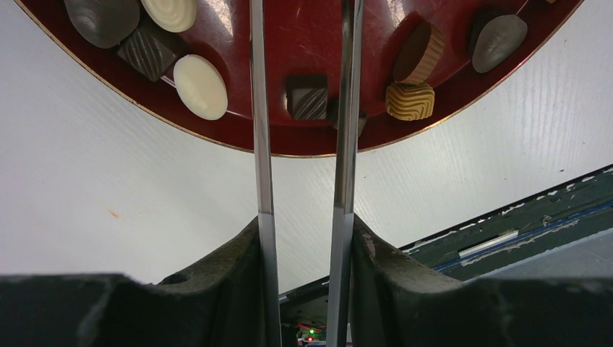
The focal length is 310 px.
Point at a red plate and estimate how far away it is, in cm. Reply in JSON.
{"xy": [303, 21], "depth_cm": 18.0}
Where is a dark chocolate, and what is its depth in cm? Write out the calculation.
Pixel: (305, 86)
Opposite edges: (306, 75), (306, 119)
Apparent span = 119 − 75 = 44 px
Real span ≈ 2.7 cm
Depth = focal length × real span / apparent span = 310 × 2.7 / 44 = 19.0 cm
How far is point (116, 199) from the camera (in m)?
0.25
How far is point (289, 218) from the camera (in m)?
0.29
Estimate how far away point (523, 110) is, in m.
0.25
